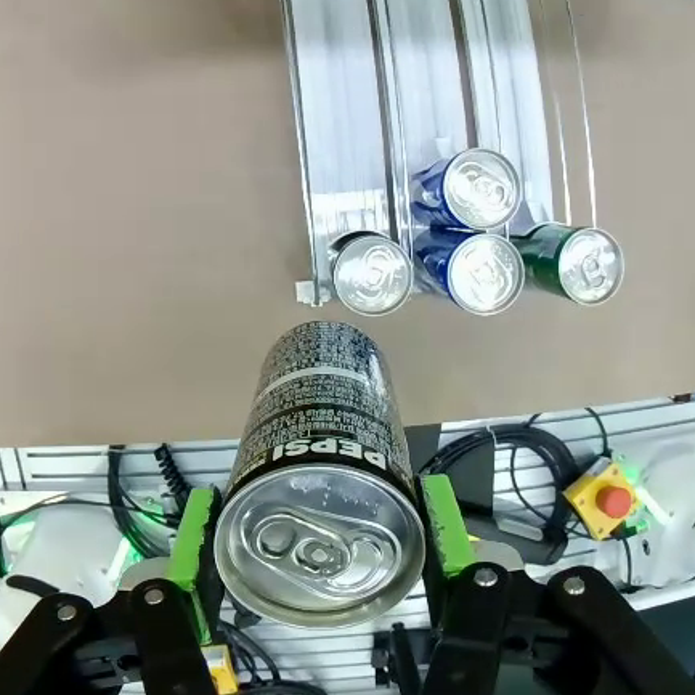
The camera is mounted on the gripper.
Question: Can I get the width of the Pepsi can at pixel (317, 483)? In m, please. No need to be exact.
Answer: 0.04

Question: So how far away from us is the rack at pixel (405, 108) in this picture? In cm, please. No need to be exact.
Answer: 45

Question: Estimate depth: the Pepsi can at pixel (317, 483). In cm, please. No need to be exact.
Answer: 13

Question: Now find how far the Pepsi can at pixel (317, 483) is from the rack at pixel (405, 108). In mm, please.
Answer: 414

